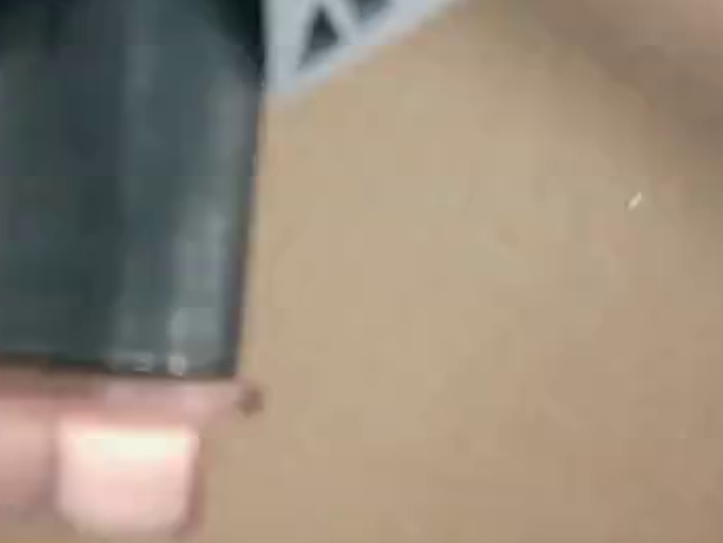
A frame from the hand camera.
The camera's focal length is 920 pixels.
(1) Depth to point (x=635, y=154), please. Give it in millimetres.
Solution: I'd say 200 mm.
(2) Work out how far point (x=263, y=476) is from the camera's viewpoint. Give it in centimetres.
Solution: Approximately 22.2 cm.
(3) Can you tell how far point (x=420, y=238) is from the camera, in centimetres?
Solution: Approximately 20.9 cm.
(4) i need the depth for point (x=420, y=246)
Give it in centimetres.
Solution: 20.9 cm or so.
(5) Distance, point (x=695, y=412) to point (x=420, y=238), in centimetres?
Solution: Estimated: 7.5 cm.
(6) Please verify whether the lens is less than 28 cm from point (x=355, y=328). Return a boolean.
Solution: true
